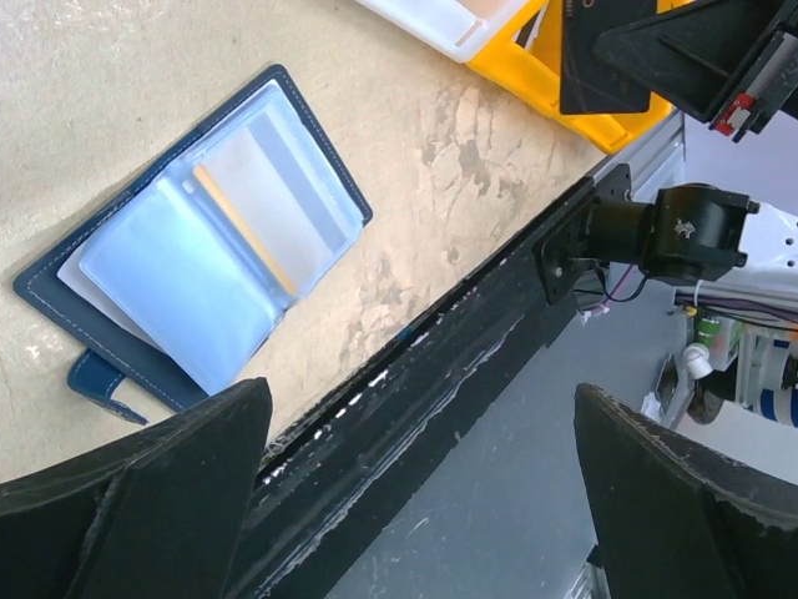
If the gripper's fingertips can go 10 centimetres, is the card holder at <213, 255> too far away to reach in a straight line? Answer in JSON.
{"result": true}
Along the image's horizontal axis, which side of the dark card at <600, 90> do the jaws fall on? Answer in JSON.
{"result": "left"}
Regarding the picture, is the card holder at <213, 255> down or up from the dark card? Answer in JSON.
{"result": "down"}
